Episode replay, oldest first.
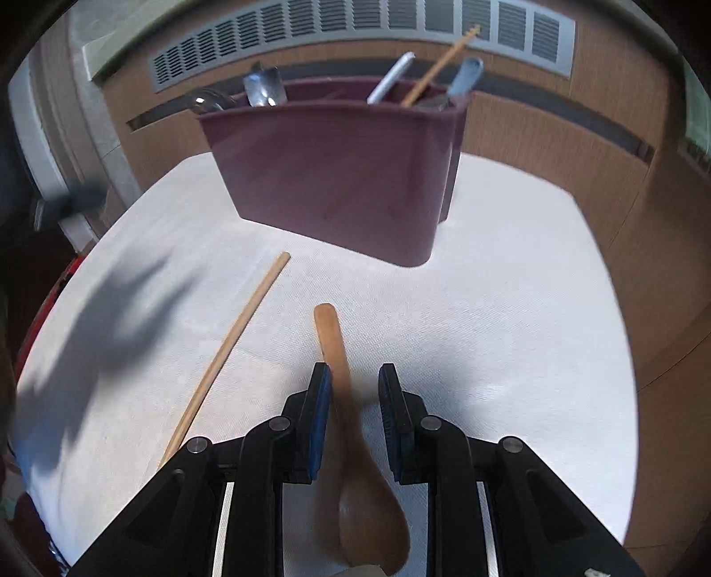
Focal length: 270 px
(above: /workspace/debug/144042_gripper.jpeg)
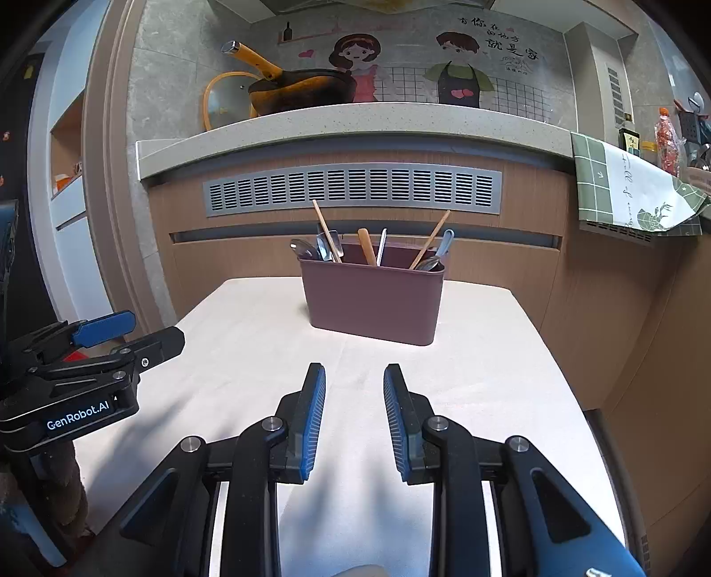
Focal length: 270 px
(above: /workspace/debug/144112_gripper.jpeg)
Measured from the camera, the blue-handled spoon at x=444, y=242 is 340 mm away.
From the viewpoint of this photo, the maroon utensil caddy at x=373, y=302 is 332 mm away.
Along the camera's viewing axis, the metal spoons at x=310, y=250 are 370 mm out.
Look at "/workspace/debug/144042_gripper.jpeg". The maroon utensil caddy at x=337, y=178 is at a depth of 141 mm.
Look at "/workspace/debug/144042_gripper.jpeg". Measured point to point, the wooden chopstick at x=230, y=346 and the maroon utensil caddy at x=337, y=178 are 114 mm apart.
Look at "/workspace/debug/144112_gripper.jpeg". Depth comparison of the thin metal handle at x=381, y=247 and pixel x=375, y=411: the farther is the thin metal handle at x=381, y=247.
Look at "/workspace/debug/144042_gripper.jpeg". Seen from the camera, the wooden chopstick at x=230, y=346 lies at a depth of 148 mm.
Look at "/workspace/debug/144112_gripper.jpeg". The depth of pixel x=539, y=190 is 385 mm.
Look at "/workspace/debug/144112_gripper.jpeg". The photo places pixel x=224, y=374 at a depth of 298 mm.
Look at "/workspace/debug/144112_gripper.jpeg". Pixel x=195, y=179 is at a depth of 478 mm.
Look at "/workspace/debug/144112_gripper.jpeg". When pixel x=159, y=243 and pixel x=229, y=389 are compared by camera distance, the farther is pixel x=159, y=243.
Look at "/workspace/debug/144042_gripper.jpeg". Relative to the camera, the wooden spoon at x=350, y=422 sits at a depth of 120 mm.
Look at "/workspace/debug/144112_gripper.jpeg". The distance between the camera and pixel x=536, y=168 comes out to 369 mm.
